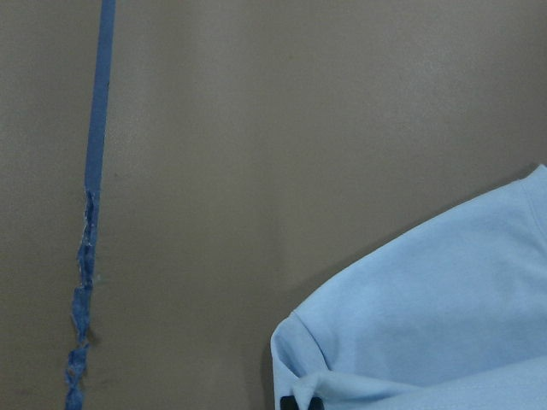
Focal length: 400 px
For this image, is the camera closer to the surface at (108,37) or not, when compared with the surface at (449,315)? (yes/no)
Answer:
No.
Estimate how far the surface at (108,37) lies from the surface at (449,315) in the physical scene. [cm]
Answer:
About 27.4 centimetres.
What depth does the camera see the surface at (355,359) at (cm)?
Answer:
About 20.8 centimetres.
